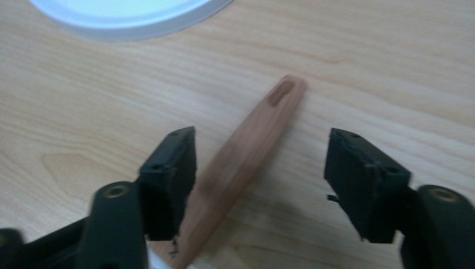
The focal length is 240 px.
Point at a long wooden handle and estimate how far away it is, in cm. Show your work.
Location: (241, 163)
Edge pixels: (215, 156), (249, 182)
Span in pixels = sqrt((249 - 215)^2 + (182 - 156)^2) = 43 px
Actual span: about 2.4 cm
Distance from the camera = focal length * actual span / span in pixels = 240 * 2.4 / 43 = 13.4 cm
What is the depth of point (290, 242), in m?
0.12
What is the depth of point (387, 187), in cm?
6.7
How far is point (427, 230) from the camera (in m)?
0.06
